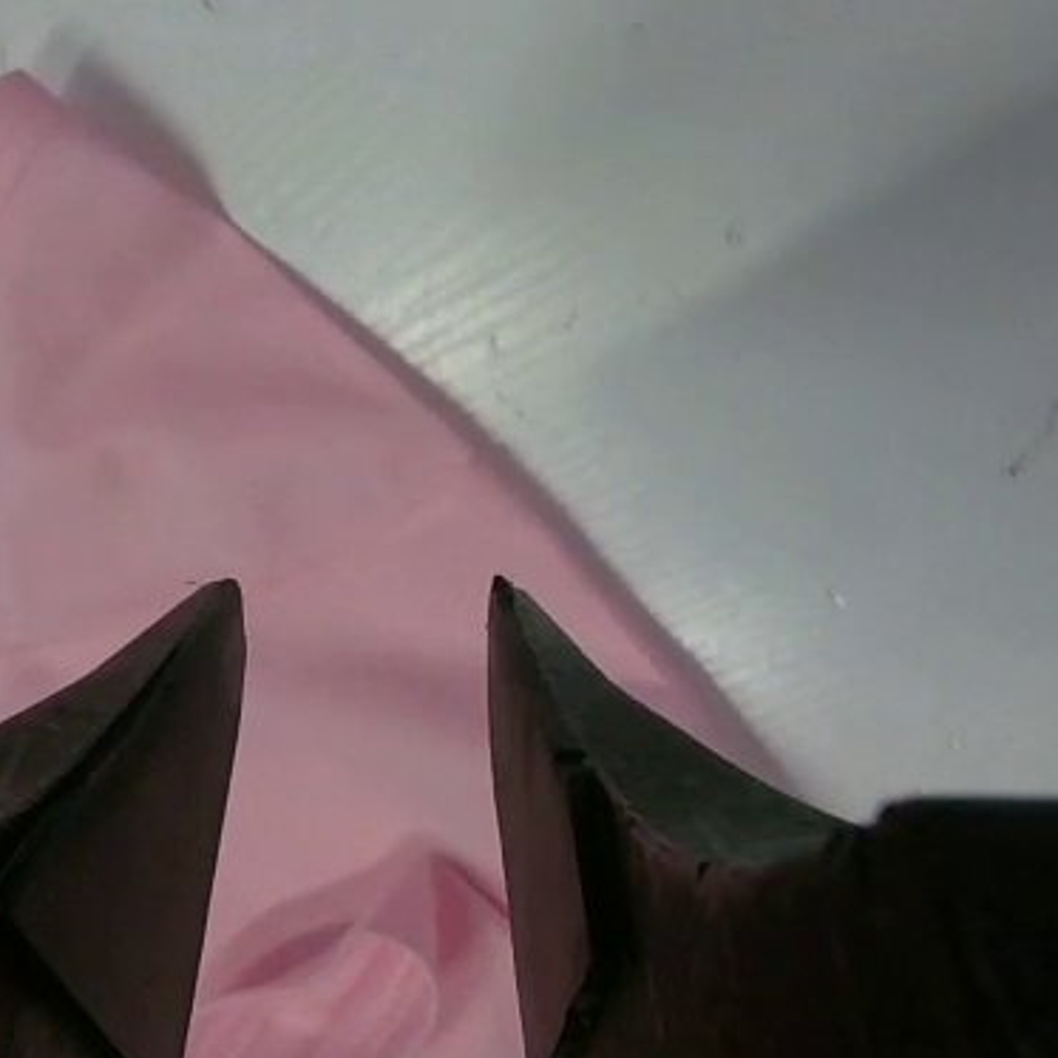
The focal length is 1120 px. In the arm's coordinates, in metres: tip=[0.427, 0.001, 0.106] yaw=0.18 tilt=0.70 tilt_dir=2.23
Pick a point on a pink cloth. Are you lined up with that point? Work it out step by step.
Pink cloth: pixel (129, 418)
Going straight down, the gripper lands at: (538, 454)
Gap right in the picture ≈ -0.096 m
Gap up in the picture ≈ 0.001 m
Picture right, in the arm's axes = (cos(yaw), sin(yaw)) = (cos(0.18), sin(0.18)) = (0.984, 0.179)
Picture up, in the arm's axes = (-sin(yaw), cos(yaw)) = (-0.179, 0.984)
Move = gap right · picture right + gap up · picture up = -0.096 · (0.984, 0.179) + 0.001 · (-0.179, 0.984) = (-0.095, -0.016) m
New position = tip + move = (0.427, 0.001) + (-0.095, -0.016) = (0.332, -0.015) m
Distance to move = √((-0.095)² + (-0.016)²) = 0.096 m
Lined up (within 0.02 m)? 0.096 ≥ 0.02, so no
